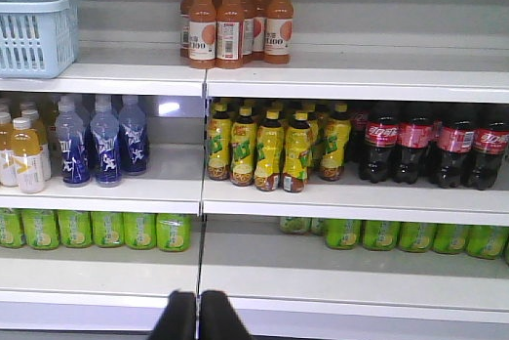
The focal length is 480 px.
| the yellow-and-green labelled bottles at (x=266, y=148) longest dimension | 207 mm |
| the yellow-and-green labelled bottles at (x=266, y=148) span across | 62 mm |
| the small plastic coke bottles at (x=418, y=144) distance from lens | 1227 mm |
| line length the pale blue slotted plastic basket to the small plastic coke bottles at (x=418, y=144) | 959 mm |
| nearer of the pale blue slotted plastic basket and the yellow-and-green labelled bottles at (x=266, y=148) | the pale blue slotted plastic basket |
